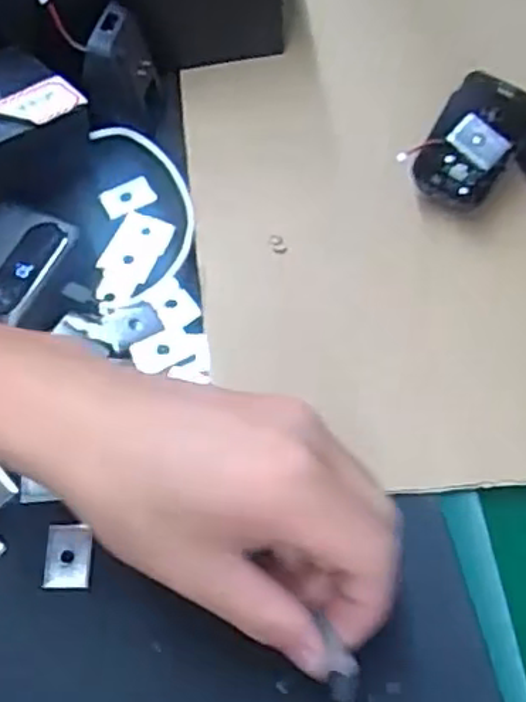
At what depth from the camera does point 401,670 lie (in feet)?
1.061

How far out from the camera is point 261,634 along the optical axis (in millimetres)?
269

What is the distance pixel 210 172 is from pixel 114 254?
76mm

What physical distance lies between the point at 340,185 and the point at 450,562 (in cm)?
20.3

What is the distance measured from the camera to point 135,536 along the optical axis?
0.834 feet

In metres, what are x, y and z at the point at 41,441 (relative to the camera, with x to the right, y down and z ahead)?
(-0.071, 0.029, 0.255)

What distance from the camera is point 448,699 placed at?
317mm

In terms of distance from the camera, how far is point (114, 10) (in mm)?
428

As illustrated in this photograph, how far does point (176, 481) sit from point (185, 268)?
0.613ft

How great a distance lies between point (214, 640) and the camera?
0.331 meters

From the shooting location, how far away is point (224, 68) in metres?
0.498

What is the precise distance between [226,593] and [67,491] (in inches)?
2.43

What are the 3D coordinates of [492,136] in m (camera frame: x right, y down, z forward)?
(0.119, -0.110, 0.435)

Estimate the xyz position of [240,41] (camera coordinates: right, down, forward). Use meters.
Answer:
(-0.014, -0.173, 0.470)

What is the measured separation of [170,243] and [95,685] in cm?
22.3

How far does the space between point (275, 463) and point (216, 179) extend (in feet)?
0.811

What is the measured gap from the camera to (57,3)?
0.435m

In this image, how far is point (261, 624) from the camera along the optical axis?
0.876ft
